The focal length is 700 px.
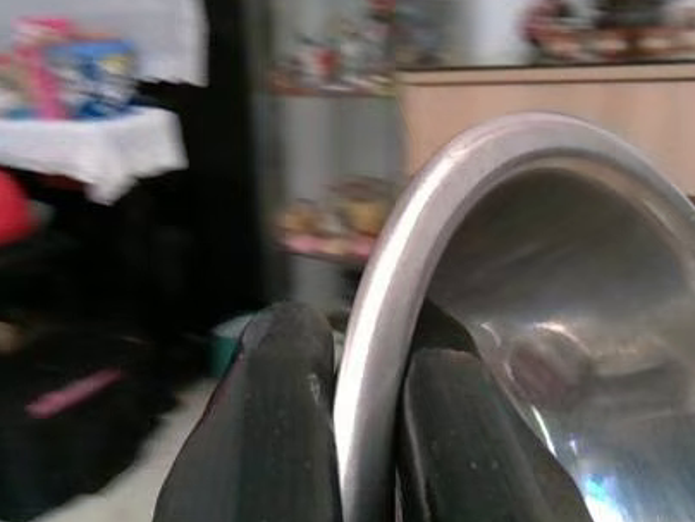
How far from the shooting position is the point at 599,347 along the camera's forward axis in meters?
0.156

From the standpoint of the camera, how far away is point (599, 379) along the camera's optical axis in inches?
6.19

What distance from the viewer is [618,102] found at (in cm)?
94.9

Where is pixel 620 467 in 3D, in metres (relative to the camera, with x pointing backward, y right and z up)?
(-0.158, 0.060, -0.046)

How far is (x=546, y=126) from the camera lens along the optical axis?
0.371 feet

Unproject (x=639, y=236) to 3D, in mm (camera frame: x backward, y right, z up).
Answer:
(-146, 58, 5)

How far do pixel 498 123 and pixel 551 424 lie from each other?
0.082 meters

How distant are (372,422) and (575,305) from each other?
0.296 ft

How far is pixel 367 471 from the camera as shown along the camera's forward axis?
0.073 metres

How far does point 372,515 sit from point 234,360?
0.87 inches

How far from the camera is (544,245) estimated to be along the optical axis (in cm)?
14.2

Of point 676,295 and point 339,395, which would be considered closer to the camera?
point 339,395

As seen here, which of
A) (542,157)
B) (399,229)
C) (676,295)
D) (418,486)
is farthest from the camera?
(676,295)

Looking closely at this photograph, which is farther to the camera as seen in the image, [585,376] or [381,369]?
[585,376]

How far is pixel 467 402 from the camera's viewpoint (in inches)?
2.76

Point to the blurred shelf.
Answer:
(30, 126)

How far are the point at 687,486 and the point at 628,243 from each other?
0.185 feet

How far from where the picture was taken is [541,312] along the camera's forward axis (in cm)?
15.1
